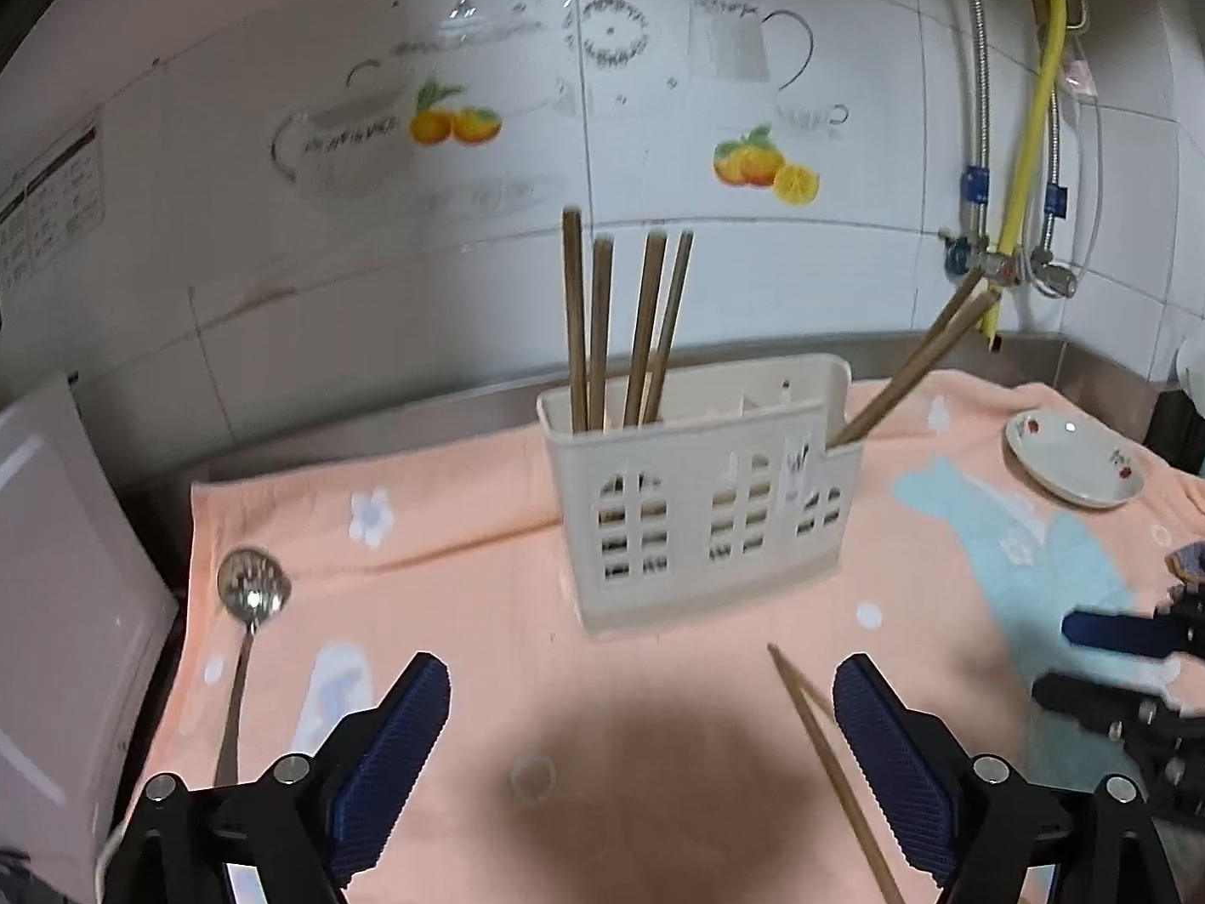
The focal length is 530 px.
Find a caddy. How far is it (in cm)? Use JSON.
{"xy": [698, 492], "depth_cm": 27.6}
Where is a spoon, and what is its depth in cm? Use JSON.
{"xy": [250, 601], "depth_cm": 32.9}
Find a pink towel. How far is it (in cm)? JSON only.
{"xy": [484, 580], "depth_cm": 37.0}
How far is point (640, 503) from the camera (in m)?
0.27
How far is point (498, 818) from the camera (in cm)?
22.6
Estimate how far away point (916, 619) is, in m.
0.32
